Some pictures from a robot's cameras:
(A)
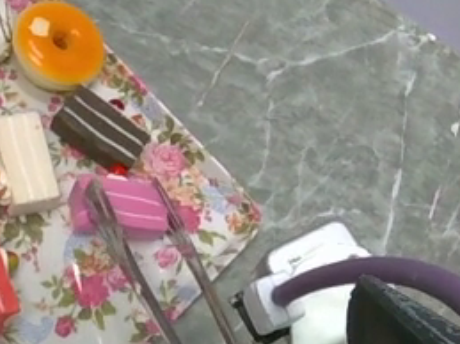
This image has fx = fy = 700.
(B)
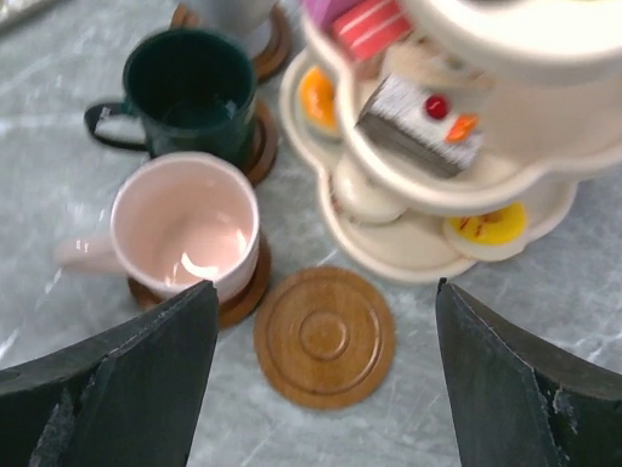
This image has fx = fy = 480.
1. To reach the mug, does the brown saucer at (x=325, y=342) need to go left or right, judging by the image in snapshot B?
left
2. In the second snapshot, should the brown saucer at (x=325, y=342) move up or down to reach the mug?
up
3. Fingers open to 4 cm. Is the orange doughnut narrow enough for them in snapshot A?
No.
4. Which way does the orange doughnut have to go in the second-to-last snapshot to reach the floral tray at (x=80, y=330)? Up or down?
down
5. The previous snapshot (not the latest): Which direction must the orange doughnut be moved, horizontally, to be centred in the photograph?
right
